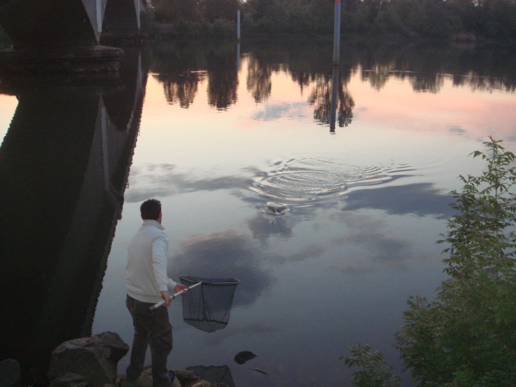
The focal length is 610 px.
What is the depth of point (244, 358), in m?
5.08
